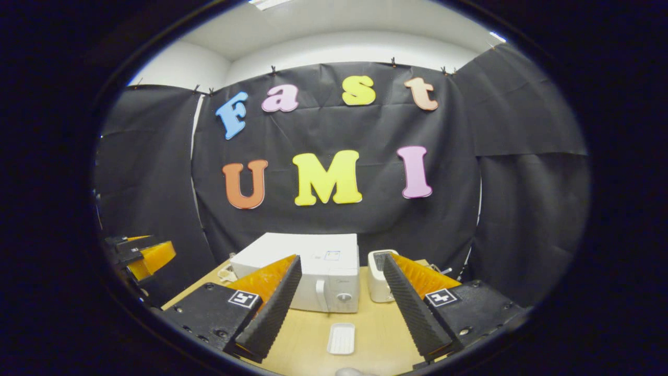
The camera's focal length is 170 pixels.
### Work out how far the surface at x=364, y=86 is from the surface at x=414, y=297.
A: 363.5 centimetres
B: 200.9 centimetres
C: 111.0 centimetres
C

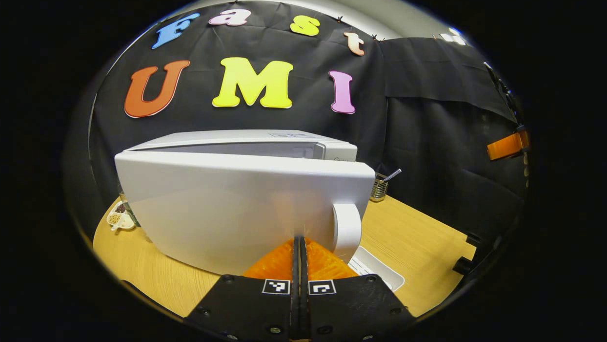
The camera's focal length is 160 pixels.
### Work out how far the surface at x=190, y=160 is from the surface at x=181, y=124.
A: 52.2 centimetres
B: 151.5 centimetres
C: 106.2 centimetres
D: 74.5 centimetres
A

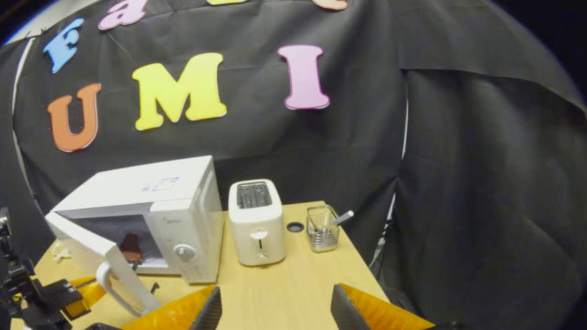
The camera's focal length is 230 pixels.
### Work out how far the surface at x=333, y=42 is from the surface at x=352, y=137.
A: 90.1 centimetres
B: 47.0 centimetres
B

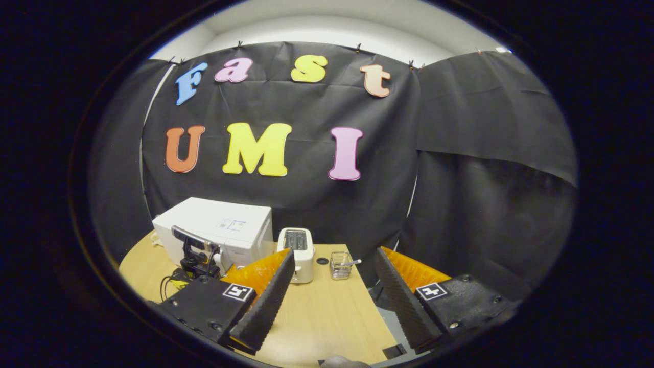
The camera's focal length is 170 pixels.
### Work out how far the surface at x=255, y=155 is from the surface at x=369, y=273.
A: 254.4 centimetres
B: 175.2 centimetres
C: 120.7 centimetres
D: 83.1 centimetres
C

